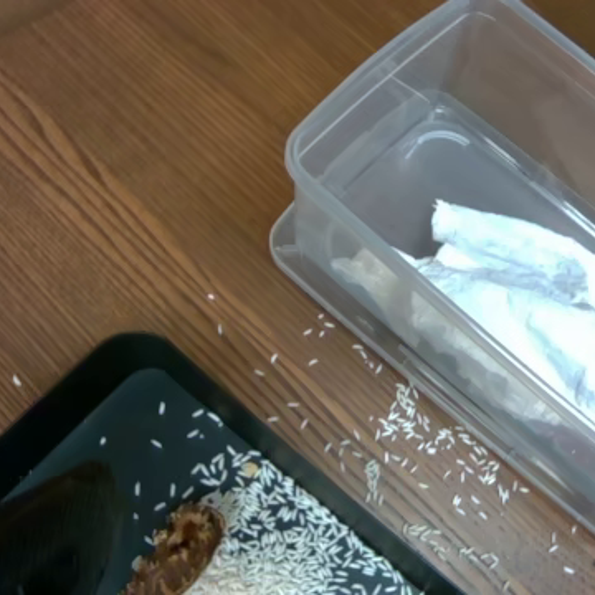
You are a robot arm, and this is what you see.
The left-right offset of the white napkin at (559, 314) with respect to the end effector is 10.0 cm to the right.
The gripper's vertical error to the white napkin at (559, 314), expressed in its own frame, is 6.6 cm down.
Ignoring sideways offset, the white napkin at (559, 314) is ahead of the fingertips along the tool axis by 19.2 cm.
